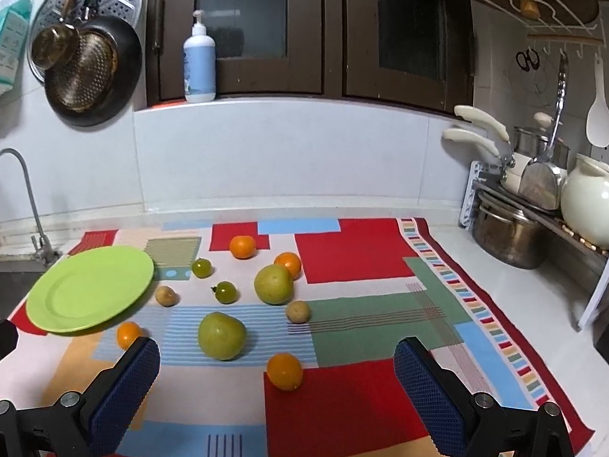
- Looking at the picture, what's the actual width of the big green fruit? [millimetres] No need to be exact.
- It measures about 50 millimeters.
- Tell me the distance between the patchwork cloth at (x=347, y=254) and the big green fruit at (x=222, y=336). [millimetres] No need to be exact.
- Straight line: 280 millimeters.
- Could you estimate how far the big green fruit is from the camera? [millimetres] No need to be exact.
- The depth is 261 millimeters.
